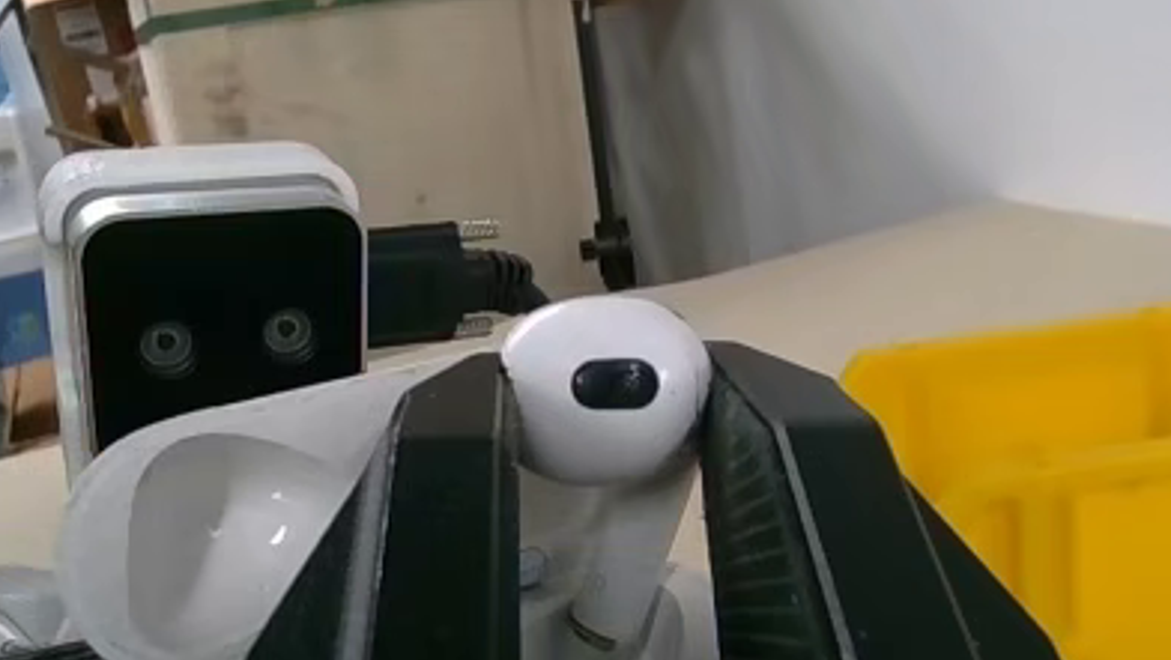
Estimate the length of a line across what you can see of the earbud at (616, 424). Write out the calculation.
Real span ≈ 2.7 cm
Edges: (594, 300), (651, 611)
Span in pixels = √((651 − 594)² + (611 − 300)²) = 316 px
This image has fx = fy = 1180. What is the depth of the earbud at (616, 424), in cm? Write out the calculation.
Distance from the camera = focal length × real span / span in pixels = 1180 × 2.7 / 316 = 10.1 cm
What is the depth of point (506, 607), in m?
0.064
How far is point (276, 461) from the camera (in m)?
0.123
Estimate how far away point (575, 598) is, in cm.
10.0
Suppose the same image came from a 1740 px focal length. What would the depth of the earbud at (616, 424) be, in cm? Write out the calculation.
Distance from the camera = focal length × real span / span in pixels = 1740 × 2.7 / 316 = 14.9 cm
